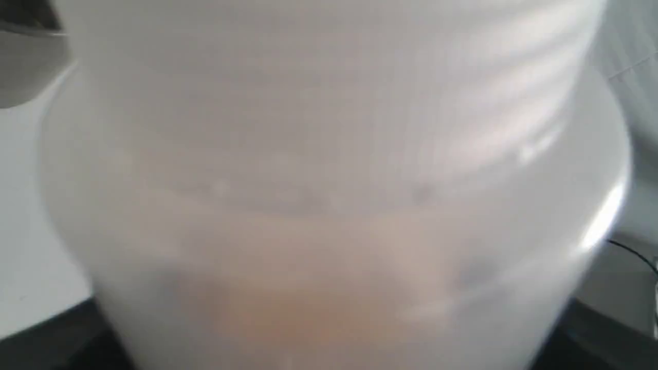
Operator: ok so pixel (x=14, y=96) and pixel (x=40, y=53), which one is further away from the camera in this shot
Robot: pixel (x=14, y=96)
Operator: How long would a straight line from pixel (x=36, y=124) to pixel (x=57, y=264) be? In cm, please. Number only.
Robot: 7.4
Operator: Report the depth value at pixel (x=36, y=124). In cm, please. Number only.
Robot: 24.3
